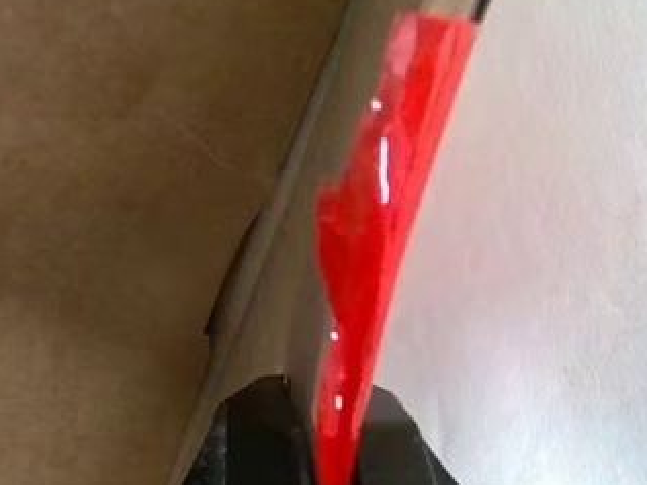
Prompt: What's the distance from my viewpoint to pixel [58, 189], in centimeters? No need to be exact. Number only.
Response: 9

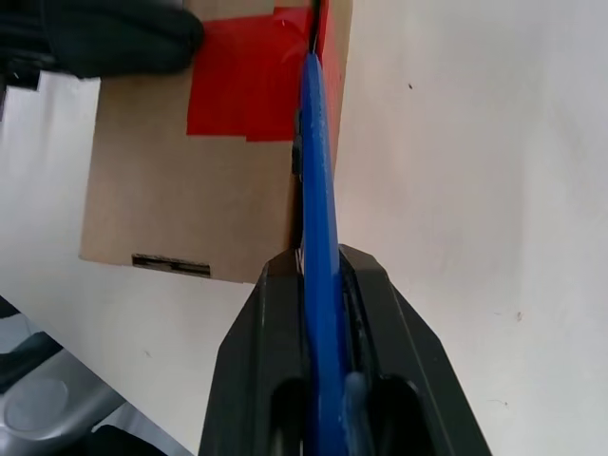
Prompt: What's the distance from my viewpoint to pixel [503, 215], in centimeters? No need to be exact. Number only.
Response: 17

